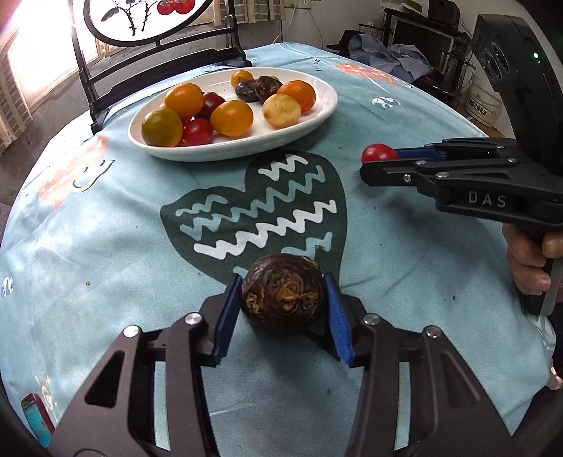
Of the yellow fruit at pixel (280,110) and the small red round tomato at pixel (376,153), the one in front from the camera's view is the small red round tomato.
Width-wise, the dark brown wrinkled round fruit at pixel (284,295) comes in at 1.7 inches.
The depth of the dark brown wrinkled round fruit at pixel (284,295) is 3.9 inches.
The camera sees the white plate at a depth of 6.0 inches.
